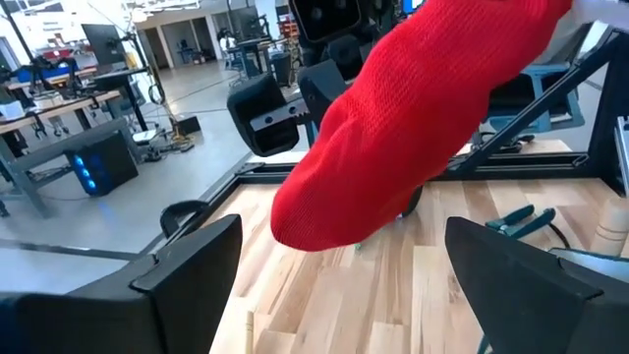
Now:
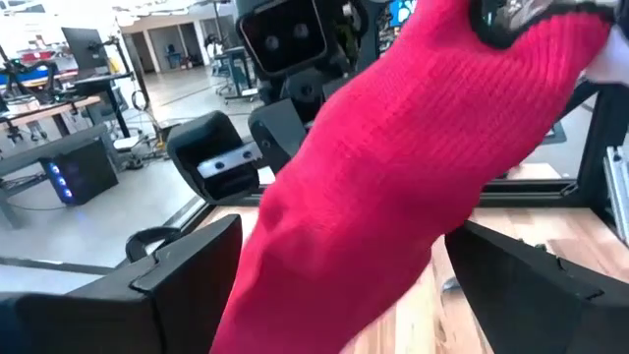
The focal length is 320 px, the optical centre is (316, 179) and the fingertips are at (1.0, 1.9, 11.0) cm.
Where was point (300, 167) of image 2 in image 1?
[355, 88]
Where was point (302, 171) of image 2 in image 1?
[357, 90]
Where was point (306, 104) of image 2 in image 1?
[344, 65]
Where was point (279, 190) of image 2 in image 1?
[340, 103]
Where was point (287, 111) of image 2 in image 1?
[331, 68]
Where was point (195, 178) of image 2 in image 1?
[248, 130]
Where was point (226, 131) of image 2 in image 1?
[274, 91]
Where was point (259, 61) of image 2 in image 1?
[305, 31]
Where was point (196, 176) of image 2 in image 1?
[248, 129]
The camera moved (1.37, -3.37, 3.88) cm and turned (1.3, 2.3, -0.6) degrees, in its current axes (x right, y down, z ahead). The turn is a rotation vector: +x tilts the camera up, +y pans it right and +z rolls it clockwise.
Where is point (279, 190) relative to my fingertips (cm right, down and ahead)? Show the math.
In image 1: (340, 103)
Lens distortion: small
With the camera's turn undone = (340, 103) rotated by (-1.3, -2.3, 0.6) degrees = (328, 111)
Parallax in y = 111 - 190 = -79 px
Pixels from centre = 111 - 179 = -68 px
Depth = (focal length × move down - pixels from centre × move ahead) / parallax = (320 × (-3.37) - (-68) × 3.88) / (-79) = (-1078.4 - (-263.84)) / (-79) = -814.56 / (-79) = 10.3 cm
Right of the camera = (x - centre x) × depth / focal length = (279 - 316) × 10.3 / 320 = -1.2 cm
Down from the camera = (y - centre y) × depth / focal length = (190 - 179) × 10.3 / 320 = 0.4 cm
From the fingertips = (right, down, depth) - fingertips = (-1.2, 0.4, 10.3) - (1.0, 1.9, 11.0) = (-2.2, -1.5, -0.7) cm
Between the fingers? maybe
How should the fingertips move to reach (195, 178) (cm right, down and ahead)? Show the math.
In image 1: (248, 130)
Lens distortion: small
With the camera's turn undone = (248, 130) rotated by (-1.3, -2.3, 0.6) degrees = (235, 136)
Parallax in y = 136 - 178 = -42 px
Pixels from centre = 136 - 179 = -43 px
Depth = (focal length × move down - pixels from centre × move ahead) / parallax = (320 × (-3.37) - (-43) × 3.88) / (-42) = (-1078.4 - (-166.84)) / (-42) = -911.56 / (-42) = 21.7 cm
Right of the camera = (x - centre x) × depth / focal length = (195 - 316) × 21.7 / 320 = -8.2 cm
Down from the camera = (y - centre y) × depth / focal length = (178 - 179) × 21.7 / 320 = -0.1 cm
From the fingertips = (right, down, depth) - fingertips = (-8.2, -0.1, 21.7) - (1.0, 1.9, 11.0) = (-9.2, -2.0, 10.7) cm
Between the fingers? no
